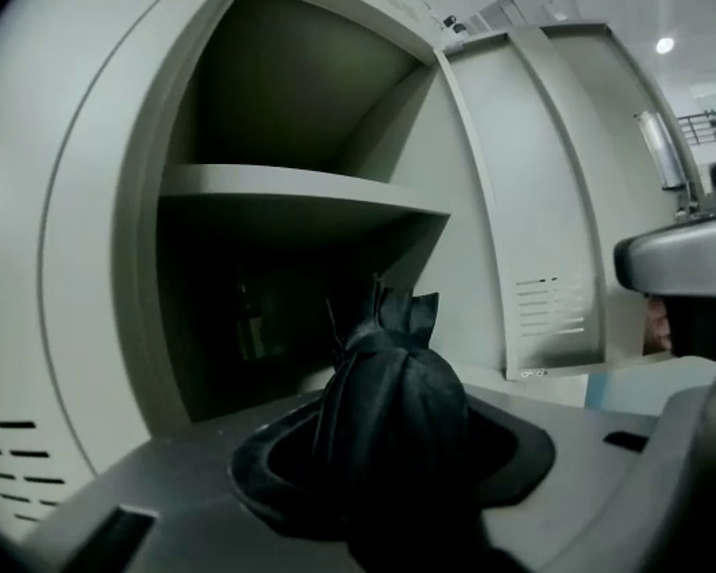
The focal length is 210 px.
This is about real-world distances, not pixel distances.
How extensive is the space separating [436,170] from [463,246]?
105 millimetres

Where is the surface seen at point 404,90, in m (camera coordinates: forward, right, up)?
(0.233, 0.061, 0.298)

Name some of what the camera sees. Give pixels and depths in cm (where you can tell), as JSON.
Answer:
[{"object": "shelf", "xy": [286, 185], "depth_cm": 11.9}, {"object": "black folded umbrella", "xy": [392, 405]}]

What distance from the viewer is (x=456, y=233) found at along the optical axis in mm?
217

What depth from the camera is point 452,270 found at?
23.0 cm

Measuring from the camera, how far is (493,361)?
199 mm

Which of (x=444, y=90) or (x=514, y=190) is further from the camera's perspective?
(x=444, y=90)

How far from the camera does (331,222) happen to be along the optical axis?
0.672ft

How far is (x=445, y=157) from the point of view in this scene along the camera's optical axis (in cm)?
20.8

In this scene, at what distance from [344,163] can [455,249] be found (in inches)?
12.74

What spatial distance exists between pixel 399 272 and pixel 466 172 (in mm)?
170

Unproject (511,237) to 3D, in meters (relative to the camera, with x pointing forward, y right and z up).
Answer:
(0.167, 0.150, 0.048)

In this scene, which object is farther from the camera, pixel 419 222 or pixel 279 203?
pixel 419 222

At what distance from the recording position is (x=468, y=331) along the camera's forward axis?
0.727 feet

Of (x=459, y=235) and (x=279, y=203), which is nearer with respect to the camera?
(x=279, y=203)

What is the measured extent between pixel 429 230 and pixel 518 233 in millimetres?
111

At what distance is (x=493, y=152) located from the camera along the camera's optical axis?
162 mm

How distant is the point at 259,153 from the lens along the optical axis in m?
0.392
